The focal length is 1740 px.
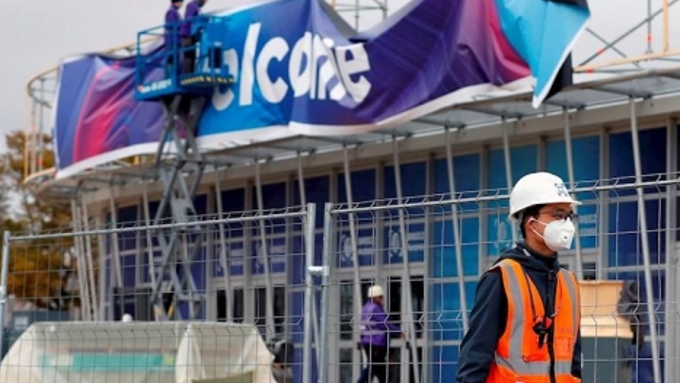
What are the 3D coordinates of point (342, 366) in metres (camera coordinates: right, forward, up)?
(0.02, 11.79, -1.19)

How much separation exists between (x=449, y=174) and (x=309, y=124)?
2205mm

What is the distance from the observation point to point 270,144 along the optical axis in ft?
89.7

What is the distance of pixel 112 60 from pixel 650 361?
21385 mm

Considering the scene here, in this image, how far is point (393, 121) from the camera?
24.0 meters

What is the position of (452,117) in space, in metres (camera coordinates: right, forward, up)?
(1.58, 24.45, 1.05)

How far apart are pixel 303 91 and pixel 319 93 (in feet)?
1.26

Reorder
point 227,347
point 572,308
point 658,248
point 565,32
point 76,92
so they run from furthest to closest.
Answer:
point 76,92
point 565,32
point 227,347
point 658,248
point 572,308

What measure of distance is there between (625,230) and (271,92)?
1603 cm

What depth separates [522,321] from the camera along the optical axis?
7.46 metres

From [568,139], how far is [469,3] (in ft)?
7.85

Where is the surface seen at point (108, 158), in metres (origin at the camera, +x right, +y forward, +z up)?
(-3.95, 30.01, 0.57)

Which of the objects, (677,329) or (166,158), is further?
(166,158)

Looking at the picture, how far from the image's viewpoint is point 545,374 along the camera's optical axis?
747cm

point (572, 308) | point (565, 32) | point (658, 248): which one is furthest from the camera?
point (565, 32)

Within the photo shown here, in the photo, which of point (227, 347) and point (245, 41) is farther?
point (245, 41)

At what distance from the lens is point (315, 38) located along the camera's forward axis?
83.0 ft

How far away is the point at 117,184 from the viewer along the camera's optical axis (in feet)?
109

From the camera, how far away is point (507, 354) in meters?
7.46

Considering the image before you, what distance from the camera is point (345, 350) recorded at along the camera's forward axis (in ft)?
38.7

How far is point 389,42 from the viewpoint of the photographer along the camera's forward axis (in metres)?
23.8

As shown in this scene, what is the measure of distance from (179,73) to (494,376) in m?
20.8

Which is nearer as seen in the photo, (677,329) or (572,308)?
(572,308)
